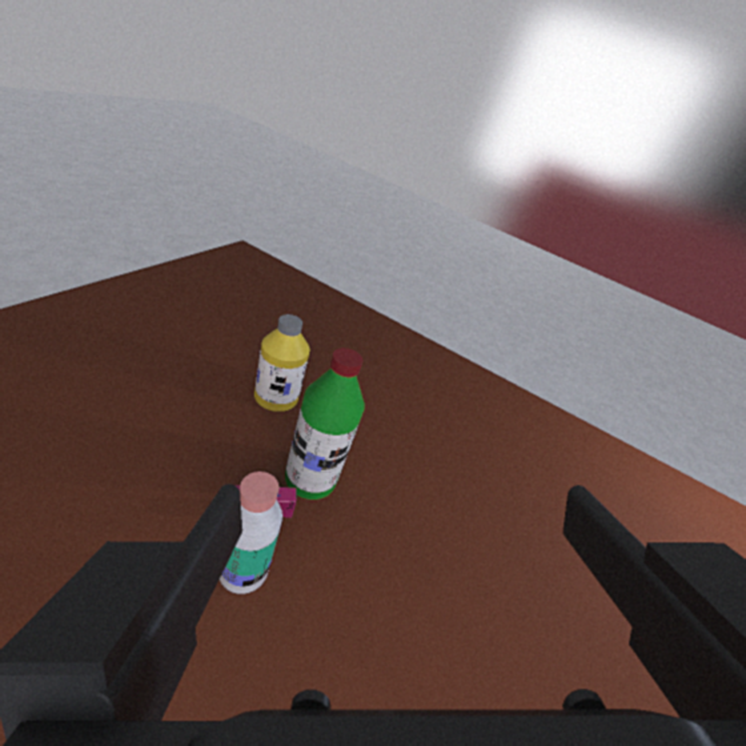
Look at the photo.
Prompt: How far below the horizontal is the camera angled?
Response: 36°

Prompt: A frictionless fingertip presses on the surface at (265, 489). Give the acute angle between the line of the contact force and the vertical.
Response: 0°

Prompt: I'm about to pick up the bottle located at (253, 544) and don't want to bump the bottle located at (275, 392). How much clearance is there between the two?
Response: 0.201 m

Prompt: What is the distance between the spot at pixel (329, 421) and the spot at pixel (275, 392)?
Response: 0.178 m

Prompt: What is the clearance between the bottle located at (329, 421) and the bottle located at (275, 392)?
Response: 0.084 m

